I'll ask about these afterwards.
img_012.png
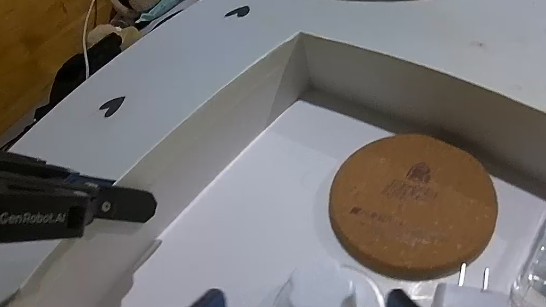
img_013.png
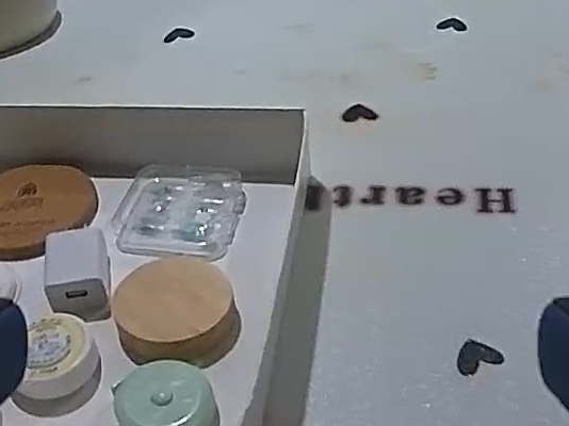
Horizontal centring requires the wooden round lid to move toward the right.
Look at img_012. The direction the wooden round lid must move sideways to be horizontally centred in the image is left.
